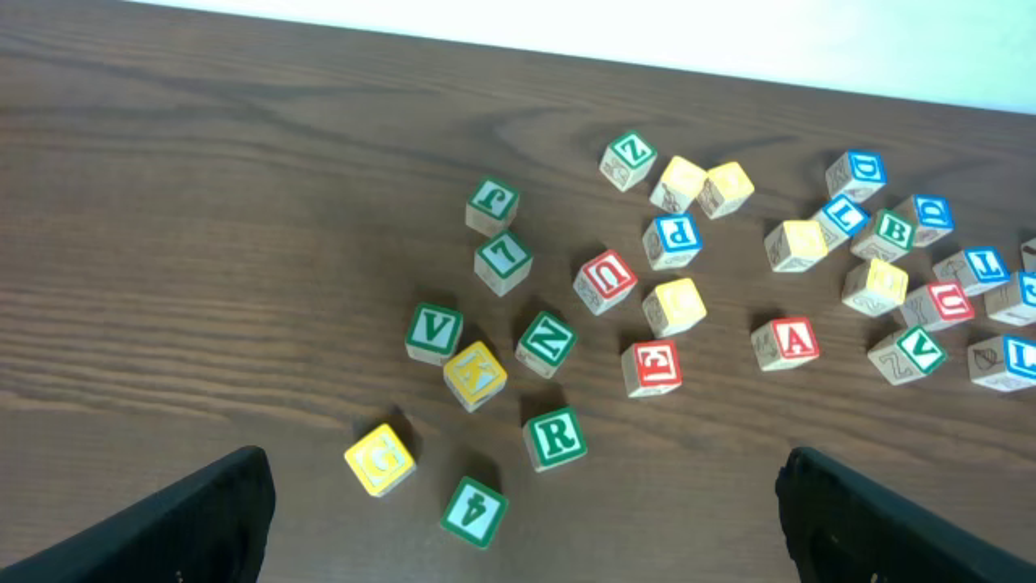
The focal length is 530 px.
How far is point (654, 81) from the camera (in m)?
0.488
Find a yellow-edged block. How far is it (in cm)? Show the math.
Location: (379, 459)
Endpoints: (362, 438), (396, 483)
Size in pixels = sqrt((396 - 362)^2 + (483 - 438)^2) = 56 px
Actual size: about 3.3 cm
Distance from the camera = focal length * actual size / size in pixels = 530 * 3.3 / 56 = 31.2 cm
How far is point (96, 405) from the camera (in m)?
0.325
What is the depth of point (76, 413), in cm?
32.2
